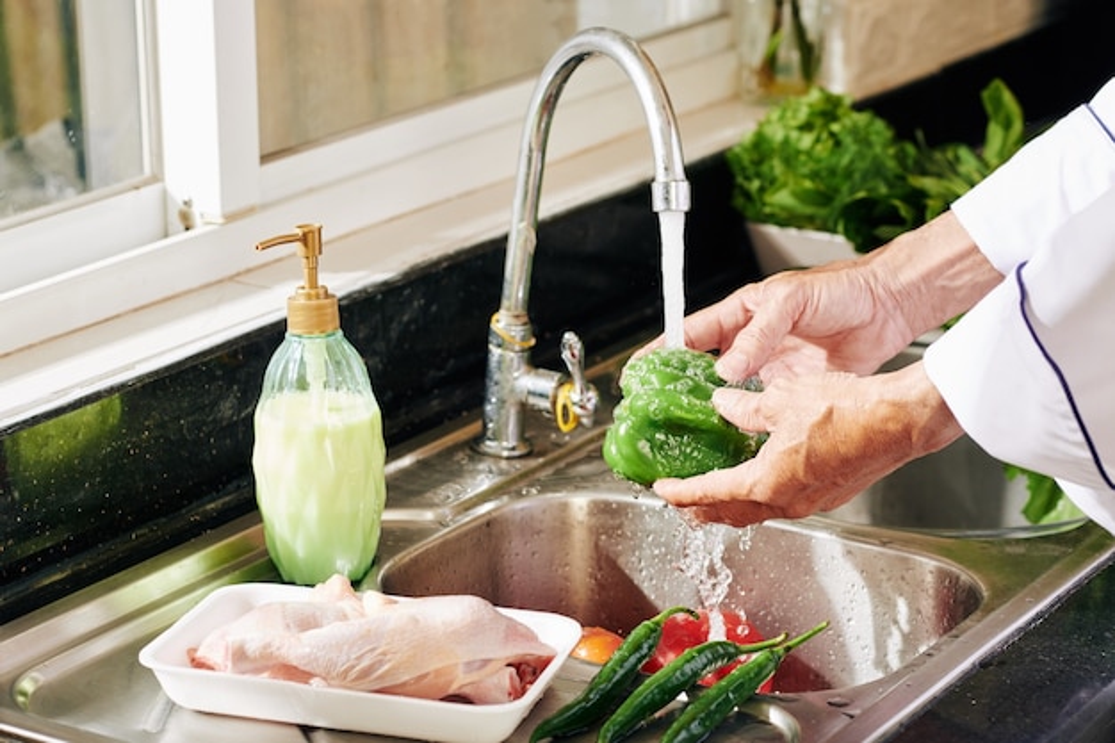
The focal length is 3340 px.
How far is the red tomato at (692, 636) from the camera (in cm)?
191.4
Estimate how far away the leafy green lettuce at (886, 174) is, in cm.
235.2
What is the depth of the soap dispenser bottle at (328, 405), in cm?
184.3
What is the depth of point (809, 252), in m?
2.354
